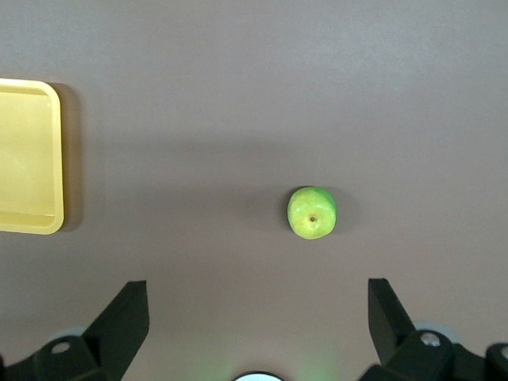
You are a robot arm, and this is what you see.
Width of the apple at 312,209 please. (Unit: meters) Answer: About 0.073 m across.
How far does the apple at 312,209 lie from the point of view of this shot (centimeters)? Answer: The apple at 312,209 sits about 57.6 cm away.
